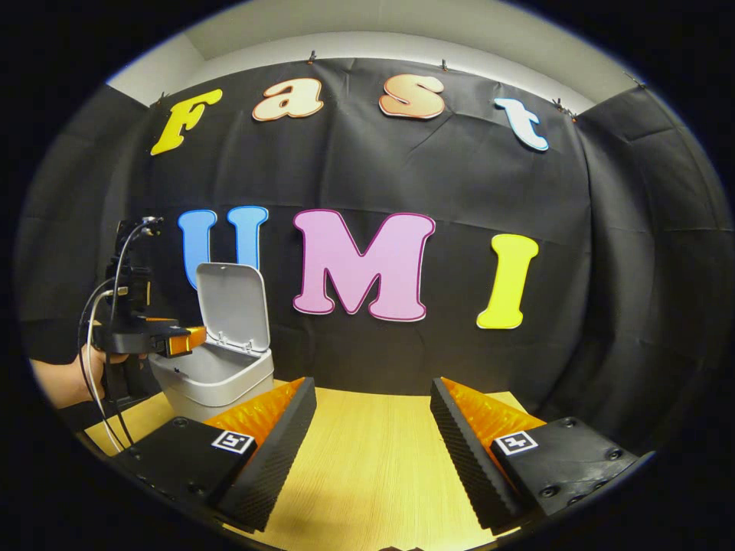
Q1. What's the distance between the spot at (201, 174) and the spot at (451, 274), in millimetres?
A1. Close to 855 millimetres.

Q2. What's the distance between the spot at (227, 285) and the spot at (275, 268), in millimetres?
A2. Close to 232 millimetres.

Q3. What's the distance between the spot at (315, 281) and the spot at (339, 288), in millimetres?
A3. Close to 72 millimetres.

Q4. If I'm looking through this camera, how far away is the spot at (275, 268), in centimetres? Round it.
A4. Maybe 68 centimetres.

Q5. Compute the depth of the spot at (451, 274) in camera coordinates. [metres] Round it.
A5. 0.65 metres, roughly.

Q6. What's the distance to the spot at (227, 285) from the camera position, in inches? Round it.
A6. That's 18 inches.

